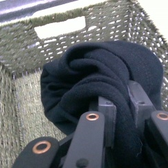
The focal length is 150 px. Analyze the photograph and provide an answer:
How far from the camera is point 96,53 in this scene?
101 millimetres

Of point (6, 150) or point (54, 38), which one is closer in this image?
point (6, 150)

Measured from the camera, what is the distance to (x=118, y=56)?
10.3cm

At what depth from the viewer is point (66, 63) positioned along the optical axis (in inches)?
4.34

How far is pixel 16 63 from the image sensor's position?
0.963ft

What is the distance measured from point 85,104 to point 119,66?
0.108 feet

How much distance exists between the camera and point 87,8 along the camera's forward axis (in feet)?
0.771

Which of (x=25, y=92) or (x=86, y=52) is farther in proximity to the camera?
(x=25, y=92)

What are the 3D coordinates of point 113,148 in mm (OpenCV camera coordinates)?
(16, 36, 82)

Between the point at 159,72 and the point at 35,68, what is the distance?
0.255 m

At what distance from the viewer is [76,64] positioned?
0.106 metres

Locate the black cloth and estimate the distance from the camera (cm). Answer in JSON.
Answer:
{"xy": [101, 73], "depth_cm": 9.4}

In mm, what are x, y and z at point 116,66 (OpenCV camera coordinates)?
(21, -11, 95)

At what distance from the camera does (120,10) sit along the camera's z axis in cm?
25.6

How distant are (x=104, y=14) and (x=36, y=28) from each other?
114 millimetres

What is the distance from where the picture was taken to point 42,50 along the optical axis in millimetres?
289

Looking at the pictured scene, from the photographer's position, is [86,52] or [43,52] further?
[43,52]

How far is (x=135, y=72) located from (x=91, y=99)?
4.1cm
